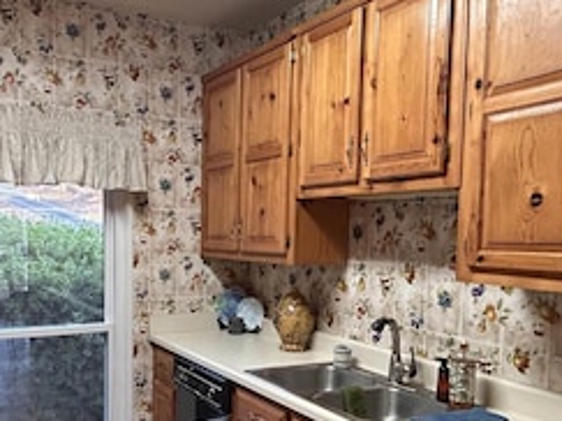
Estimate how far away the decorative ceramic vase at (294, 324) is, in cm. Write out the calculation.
Endpoints: (294, 288), (294, 352)
Real size ≈ 31.4 cm
Size in pixels = 352 - 288 = 64 px
Focal length ≈ 620 px
Depth = focal length · real size / size in pixels = 620 · 31.4 / 64 = 304.2 cm
